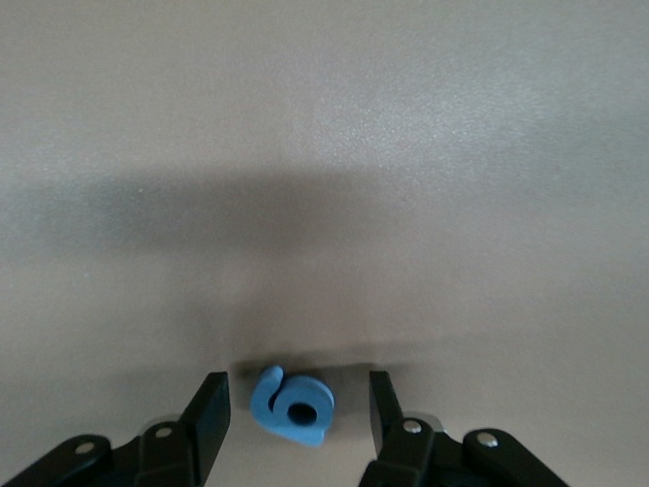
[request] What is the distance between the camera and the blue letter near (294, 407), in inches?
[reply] 6.2 in.
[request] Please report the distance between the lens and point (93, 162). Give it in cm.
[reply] 14.6 cm.
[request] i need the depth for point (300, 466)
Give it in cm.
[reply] 16.7 cm.
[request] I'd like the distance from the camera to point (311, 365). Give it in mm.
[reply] 159 mm.
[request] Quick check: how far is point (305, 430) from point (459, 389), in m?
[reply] 0.064 m.
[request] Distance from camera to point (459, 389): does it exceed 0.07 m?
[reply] Yes.
